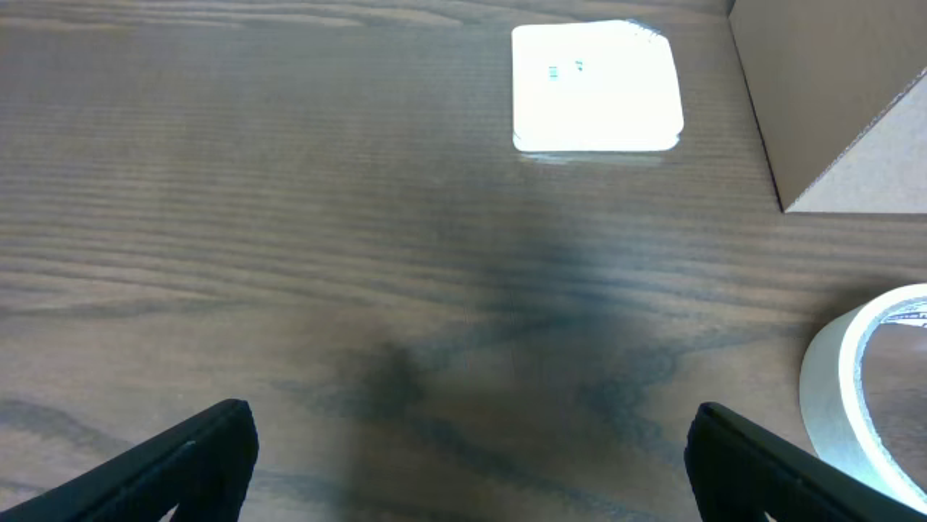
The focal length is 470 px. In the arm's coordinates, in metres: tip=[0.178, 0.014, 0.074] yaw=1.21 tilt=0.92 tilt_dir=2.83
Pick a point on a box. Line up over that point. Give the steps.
Box: at (832, 51)
Going straight down, the gripper lands at: (477, 458)
Offset right in the picture: about 0.142 m
Offset up in the picture: about 0.145 m
Picture right, in the arm's axes = (cos(yaw), sin(yaw)) = (cos(1.21), sin(1.21)) = (0.353, 0.936)
Picture up, in the arm's axes = (-sin(yaw), cos(yaw)) = (-0.936, 0.353)
Move = offset right * picture right + offset up * picture up = 0.142 * (0.353, 0.936) + 0.145 * (-0.936, 0.353) = (-0.086, 0.184) m
New position = tip + move = (0.178, 0.014) + (-0.086, 0.184) = (0.092, 0.198) m
Length of the move = sqrt((-0.086)^2 + 0.184^2) = 0.203 m
Lined up already (within 0.02 m)? 0.203 >= 0.02, so no
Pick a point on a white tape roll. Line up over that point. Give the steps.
White tape roll: at (850, 450)
Going straight down, the gripper lands at: (477, 458)
Offset right in the picture: about 0.120 m
Offset up in the picture: about 0.002 m
Picture right, in the arm's axes = (cos(yaw), sin(yaw)) = (cos(1.21), sin(1.21)) = (0.353, 0.936)
Picture up, in the arm's axes = (-sin(yaw), cos(yaw)) = (-0.936, 0.353)
Move = offset right * picture right + offset up * picture up = 0.120 * (0.353, 0.936) + 0.002 * (-0.936, 0.353) = (0.040, 0.113) m
New position = tip + move = (0.178, 0.014) + (0.040, 0.113) = (0.218, 0.127) m
Length of the move = sqrt(0.040^2 + 0.113^2) = 0.120 m
Lined up already (within 0.02 m)? 0.120 >= 0.02, so no
